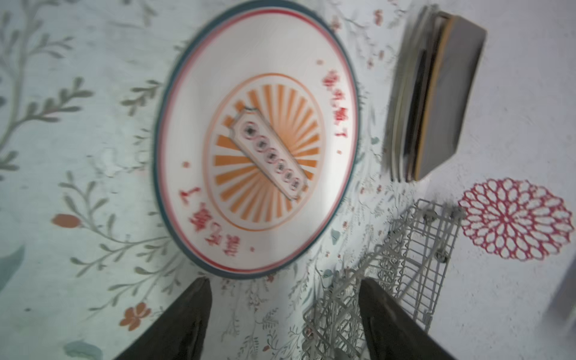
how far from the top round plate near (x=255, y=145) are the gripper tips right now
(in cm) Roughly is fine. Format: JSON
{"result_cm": 9}
